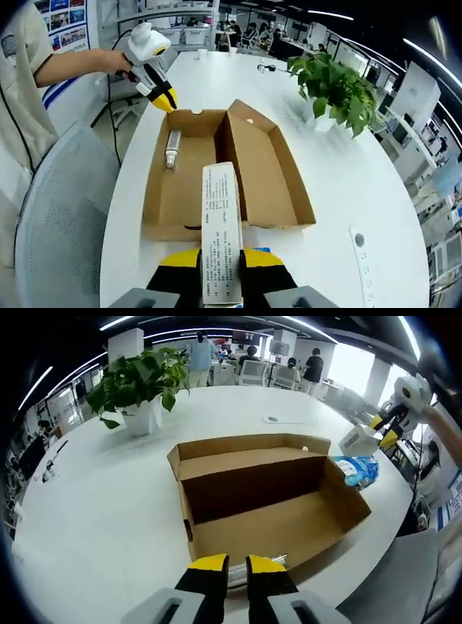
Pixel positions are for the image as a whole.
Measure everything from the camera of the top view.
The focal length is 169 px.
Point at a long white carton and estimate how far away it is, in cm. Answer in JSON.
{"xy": [222, 227], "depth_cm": 11.8}
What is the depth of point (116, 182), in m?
0.35
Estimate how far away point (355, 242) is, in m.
0.30
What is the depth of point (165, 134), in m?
0.38
